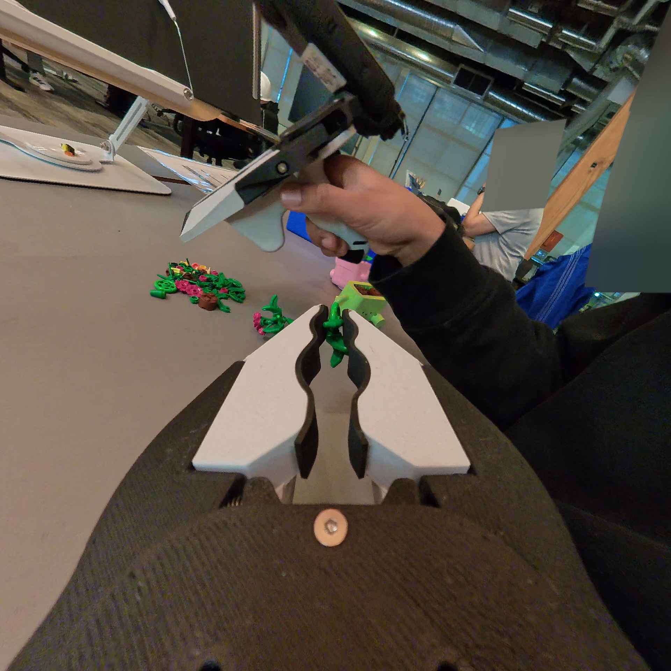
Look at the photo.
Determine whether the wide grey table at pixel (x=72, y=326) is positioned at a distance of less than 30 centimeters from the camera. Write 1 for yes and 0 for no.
1

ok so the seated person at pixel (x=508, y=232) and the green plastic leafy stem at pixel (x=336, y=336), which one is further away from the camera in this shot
the seated person

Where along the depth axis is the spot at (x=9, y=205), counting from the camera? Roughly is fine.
about 26 centimeters

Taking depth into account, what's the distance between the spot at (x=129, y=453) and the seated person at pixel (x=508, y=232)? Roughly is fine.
about 206 centimeters

